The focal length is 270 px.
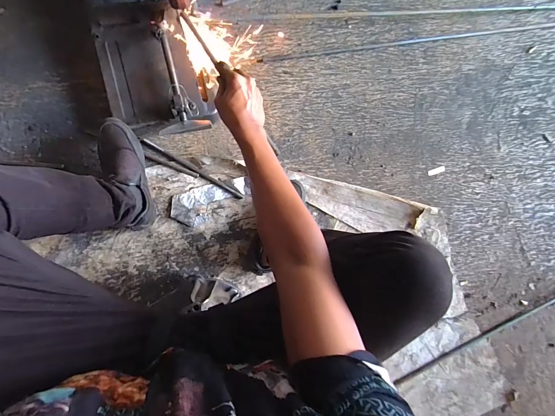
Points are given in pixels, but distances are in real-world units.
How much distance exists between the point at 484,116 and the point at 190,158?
931mm

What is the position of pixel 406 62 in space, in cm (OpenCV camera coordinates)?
(39.6, -44.7, 84.4)

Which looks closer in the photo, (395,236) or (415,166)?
(395,236)

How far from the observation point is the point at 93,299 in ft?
1.178

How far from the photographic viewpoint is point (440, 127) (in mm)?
855

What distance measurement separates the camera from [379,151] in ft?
2.695

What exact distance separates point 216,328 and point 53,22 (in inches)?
32.62

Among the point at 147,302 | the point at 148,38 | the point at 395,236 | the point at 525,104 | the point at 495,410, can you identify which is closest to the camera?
the point at 395,236

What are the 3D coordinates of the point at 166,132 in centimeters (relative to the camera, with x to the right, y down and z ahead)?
(-25.5, -17.4, 62.9)

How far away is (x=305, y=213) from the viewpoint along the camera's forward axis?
38.5cm

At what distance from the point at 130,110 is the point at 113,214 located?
0.855ft

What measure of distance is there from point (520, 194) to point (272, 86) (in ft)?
2.866

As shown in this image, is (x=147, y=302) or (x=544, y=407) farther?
(x=544, y=407)

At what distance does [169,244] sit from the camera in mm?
718

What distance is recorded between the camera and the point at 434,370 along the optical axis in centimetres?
80.7

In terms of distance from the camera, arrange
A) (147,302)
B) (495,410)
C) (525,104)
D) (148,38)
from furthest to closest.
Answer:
(525,104), (495,410), (147,302), (148,38)

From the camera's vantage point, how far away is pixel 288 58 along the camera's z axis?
0.785 meters

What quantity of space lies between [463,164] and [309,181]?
506mm

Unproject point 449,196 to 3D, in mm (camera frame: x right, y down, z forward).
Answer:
(541, -36, 864)

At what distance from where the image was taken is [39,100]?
26.61 inches

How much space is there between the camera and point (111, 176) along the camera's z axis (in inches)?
24.02

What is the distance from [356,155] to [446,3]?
573 millimetres

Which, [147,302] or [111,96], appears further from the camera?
[147,302]
